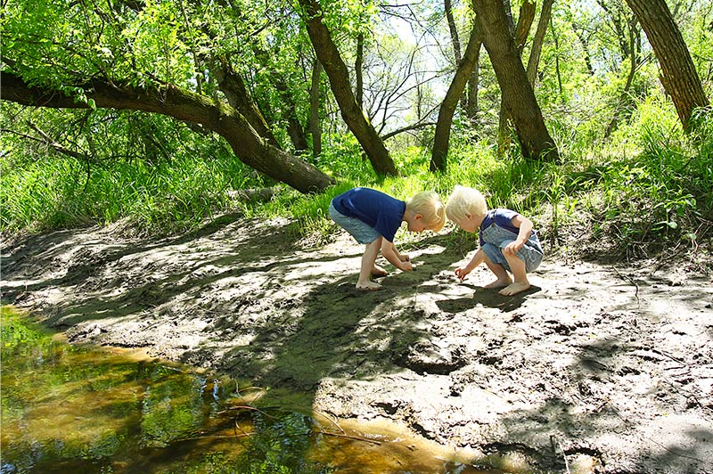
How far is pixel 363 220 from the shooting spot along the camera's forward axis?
16.3 feet

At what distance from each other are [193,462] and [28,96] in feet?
18.5

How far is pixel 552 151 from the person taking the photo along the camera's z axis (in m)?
6.44

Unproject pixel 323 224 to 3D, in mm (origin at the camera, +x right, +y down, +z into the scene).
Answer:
(-395, -157, 6922)

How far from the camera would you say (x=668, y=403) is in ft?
9.12

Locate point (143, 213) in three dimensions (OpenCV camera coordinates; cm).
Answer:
(-330, -36, 881)

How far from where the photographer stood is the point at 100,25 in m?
6.54

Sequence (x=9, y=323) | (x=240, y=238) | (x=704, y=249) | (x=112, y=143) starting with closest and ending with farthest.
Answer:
(x=704, y=249)
(x=9, y=323)
(x=240, y=238)
(x=112, y=143)

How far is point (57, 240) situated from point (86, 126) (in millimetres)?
2145

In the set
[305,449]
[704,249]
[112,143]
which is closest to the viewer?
[305,449]

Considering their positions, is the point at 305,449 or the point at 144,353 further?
the point at 144,353

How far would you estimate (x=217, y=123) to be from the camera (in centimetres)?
801

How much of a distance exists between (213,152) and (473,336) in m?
9.72

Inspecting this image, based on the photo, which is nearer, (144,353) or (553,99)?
(144,353)

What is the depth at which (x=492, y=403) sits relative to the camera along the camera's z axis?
306 cm

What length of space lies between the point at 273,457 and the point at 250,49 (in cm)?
893

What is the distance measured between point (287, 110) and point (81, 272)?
6.99 metres

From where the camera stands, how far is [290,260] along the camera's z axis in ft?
20.3

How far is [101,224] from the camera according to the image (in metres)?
9.56

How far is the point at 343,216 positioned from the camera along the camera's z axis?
16.8ft

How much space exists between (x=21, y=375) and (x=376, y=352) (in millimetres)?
2648

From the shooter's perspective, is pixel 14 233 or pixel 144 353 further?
pixel 14 233

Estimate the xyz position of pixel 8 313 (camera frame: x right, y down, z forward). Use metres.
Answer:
(-3.88, 0.85, 6.37)
